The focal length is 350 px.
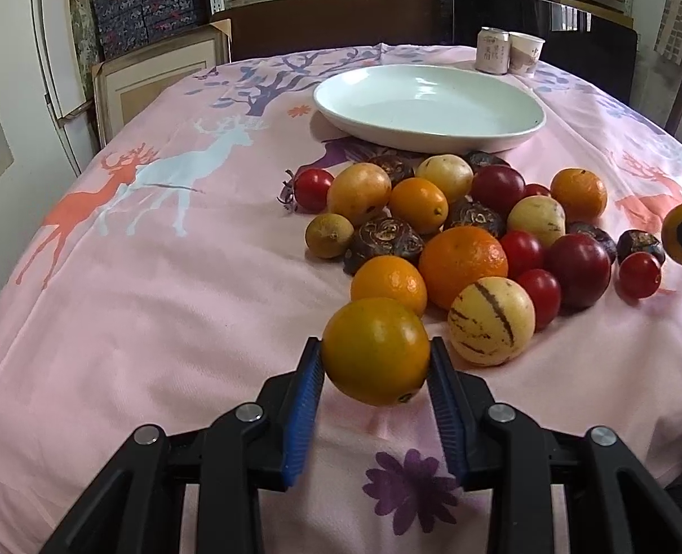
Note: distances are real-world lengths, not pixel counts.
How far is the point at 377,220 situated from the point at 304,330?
78 mm

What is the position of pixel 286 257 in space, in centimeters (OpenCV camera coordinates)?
(-3.3, -1.1, 20.9)

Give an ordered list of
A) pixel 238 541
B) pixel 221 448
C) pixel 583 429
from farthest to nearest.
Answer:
pixel 583 429 → pixel 221 448 → pixel 238 541

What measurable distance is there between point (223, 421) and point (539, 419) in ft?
0.397

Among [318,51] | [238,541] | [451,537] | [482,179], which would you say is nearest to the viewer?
[238,541]

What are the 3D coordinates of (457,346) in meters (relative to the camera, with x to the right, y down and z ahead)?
(0.049, 0.030, 0.139)

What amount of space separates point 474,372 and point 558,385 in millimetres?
41

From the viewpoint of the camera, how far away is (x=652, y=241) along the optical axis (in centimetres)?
16.8

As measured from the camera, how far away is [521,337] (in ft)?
0.422

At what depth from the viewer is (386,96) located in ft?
1.285

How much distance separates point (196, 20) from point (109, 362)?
1497mm

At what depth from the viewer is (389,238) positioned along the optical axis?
19.1 cm

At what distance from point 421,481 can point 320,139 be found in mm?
310

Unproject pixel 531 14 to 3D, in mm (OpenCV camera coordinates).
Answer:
(722, -1034, 913)

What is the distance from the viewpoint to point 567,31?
934 mm

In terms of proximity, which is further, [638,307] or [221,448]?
[638,307]

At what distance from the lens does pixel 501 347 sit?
12.9cm

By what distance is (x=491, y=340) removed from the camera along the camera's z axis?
129 millimetres

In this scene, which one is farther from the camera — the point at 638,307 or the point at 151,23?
the point at 151,23

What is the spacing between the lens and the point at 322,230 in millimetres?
198

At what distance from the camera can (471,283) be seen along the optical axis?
0.143 m

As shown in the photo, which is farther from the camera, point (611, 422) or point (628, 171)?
point (628, 171)

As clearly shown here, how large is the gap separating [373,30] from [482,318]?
1.350 m
